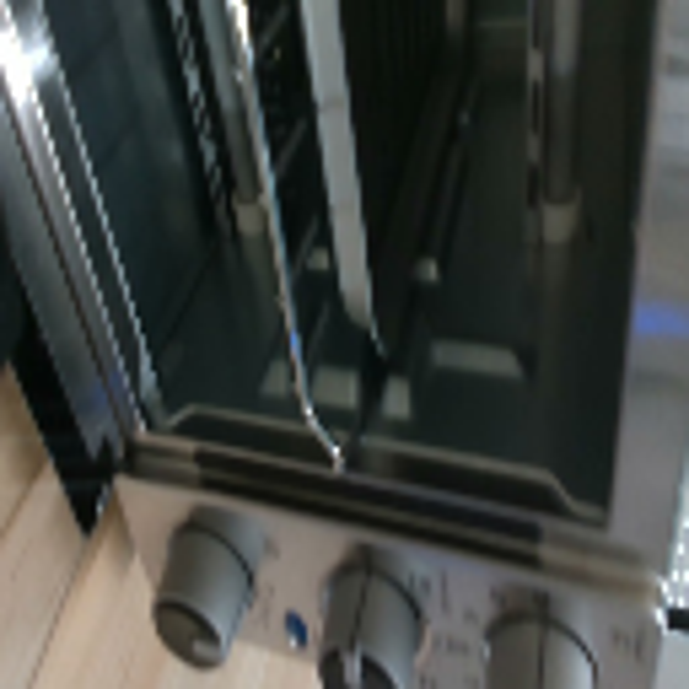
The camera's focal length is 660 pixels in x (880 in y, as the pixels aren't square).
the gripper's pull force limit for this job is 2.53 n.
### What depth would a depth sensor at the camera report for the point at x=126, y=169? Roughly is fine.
approximately 252 mm

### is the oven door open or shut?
it looks open, since you can see right inside.

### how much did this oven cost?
can't tell from the photo

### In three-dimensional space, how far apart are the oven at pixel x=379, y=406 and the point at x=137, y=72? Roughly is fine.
approximately 133 mm

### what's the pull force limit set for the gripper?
it's set to 2.53 n.

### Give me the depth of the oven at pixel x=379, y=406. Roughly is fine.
approximately 244 mm

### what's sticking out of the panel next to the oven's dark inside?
there are grey round knobs on that panel.

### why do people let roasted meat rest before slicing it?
so it keeps more of its juices

